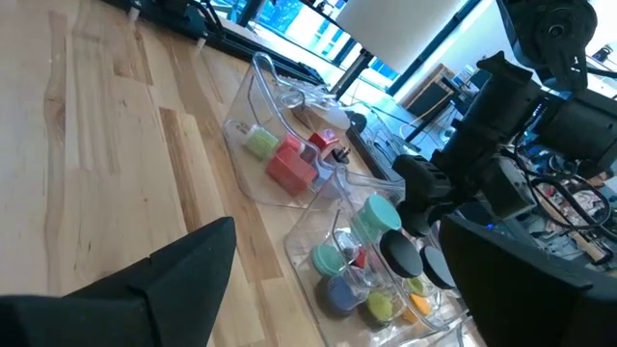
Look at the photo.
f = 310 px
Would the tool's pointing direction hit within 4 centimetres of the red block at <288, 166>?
No
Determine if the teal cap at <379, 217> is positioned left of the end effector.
No
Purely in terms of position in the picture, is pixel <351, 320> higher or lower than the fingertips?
Lower
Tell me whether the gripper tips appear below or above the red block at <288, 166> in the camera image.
Below
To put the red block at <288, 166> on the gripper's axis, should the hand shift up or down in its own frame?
Down
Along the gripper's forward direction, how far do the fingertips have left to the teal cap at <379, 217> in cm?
16.8 centimetres
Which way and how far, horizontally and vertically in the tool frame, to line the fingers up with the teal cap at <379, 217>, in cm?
Right 5.1 centimetres and down 8.8 centimetres
